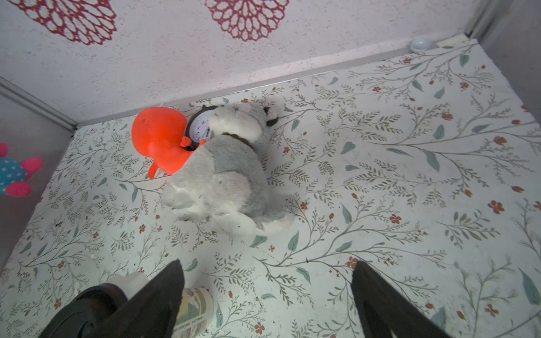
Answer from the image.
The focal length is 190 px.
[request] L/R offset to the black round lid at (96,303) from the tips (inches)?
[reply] 6.5in to the left.
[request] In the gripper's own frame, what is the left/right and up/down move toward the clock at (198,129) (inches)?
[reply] You'd move 6.7in to the left and 1.6in down.
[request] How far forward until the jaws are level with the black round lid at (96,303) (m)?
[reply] Looks like 0.043m.
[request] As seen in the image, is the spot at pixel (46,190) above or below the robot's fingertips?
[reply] In the image, the spot at pixel (46,190) is above the robot's fingertips.
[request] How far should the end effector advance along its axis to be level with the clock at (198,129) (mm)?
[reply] 374mm.
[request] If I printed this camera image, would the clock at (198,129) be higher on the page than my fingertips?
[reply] Yes.
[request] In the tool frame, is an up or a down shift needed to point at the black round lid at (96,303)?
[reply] It's down.
